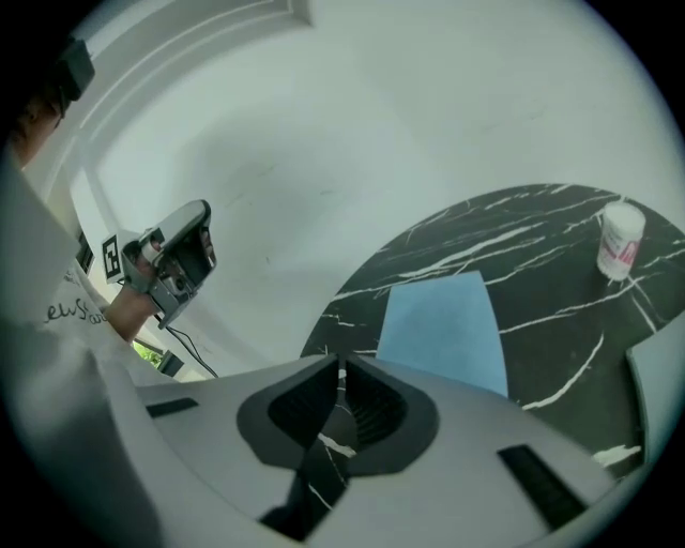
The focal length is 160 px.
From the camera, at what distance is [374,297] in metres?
0.35

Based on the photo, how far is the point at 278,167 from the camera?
0.36 meters

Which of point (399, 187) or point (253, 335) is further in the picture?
point (399, 187)

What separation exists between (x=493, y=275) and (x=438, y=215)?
31.9 centimetres

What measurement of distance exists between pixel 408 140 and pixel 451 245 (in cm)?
43.8

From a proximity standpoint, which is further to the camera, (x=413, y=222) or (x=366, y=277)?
(x=413, y=222)

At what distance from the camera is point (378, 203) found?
0.48 m

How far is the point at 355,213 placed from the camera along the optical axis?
18.23 inches

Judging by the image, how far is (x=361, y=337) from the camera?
0.28 m

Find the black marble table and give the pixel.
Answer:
(557, 311)

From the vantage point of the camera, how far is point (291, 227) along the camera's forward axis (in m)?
0.41

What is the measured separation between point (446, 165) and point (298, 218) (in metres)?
0.52

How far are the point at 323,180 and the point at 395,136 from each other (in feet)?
1.03

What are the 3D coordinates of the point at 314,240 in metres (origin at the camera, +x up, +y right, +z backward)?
(0.092, -0.082, -0.441)

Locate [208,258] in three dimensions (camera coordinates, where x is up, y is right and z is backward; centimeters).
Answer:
(2.2, -20.8, -20.5)

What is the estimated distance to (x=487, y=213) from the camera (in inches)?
11.75

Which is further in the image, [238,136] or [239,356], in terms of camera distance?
[239,356]

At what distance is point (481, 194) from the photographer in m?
0.38
